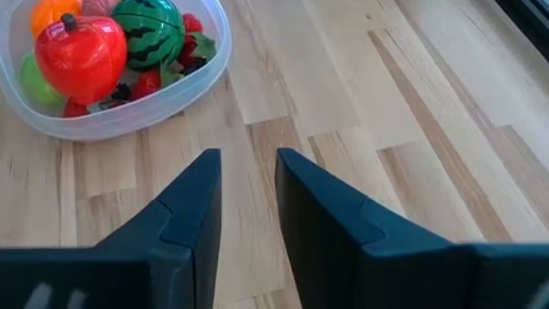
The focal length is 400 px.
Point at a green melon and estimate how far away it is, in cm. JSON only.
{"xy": [147, 15], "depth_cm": 28.5}
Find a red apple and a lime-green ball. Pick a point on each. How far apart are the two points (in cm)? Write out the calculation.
Red apple: pixel (81, 44), depth: about 24.8 cm
Lime-green ball: pixel (41, 93), depth: about 28.7 cm
Gap across the image: about 5.2 cm
Depth gap = 28.7 - 24.8 = 3.9 cm
Distance = sqrt(gap across the image^2 + depth gap^2) = sqrt(5.2^2 + 3.9^2) = 6.5 cm
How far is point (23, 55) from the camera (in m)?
0.317
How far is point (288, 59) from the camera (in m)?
0.350
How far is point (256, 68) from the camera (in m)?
0.345
